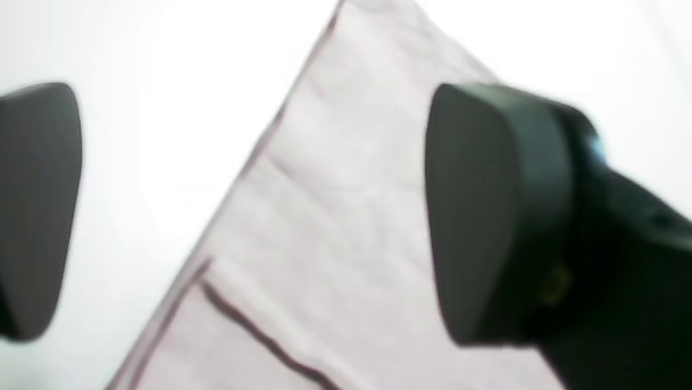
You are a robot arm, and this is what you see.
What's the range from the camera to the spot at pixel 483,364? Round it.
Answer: roughly 27 centimetres
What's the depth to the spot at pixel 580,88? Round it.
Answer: roughly 35 centimetres
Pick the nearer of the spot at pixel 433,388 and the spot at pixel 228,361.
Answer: the spot at pixel 228,361
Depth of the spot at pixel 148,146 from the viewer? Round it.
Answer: roughly 23 centimetres
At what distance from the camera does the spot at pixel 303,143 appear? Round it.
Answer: roughly 26 centimetres
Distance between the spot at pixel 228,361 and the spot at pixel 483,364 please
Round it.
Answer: roughly 11 centimetres
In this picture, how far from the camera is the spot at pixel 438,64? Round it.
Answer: roughly 31 centimetres
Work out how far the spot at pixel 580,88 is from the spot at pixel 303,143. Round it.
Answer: roughly 17 centimetres
